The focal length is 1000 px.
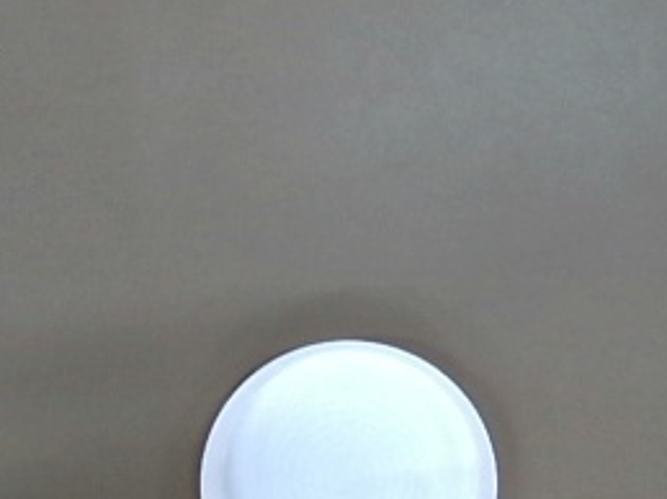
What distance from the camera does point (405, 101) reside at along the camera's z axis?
616mm

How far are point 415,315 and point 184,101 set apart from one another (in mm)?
196

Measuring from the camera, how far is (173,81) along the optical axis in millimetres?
618

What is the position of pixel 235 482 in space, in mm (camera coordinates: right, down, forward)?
(-61, 147, 630)

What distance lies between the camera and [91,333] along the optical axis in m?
0.63

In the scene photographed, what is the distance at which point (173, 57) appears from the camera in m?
0.62

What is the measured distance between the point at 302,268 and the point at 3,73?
0.722 ft

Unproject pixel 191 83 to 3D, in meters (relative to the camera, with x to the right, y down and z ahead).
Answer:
(-0.087, -0.102, 0.618)

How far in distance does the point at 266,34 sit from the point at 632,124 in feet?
0.76

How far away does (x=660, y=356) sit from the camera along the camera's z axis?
625 mm

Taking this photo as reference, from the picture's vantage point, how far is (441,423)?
2.054ft

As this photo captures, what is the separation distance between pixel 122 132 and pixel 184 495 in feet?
0.76

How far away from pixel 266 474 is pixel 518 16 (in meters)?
0.33

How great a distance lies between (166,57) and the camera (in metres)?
0.62

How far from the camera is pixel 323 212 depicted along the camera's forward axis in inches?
24.50

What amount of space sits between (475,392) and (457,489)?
0.06 meters

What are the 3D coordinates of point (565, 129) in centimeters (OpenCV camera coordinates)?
(14.4, -7.4, 61.5)

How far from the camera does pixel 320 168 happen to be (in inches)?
24.42
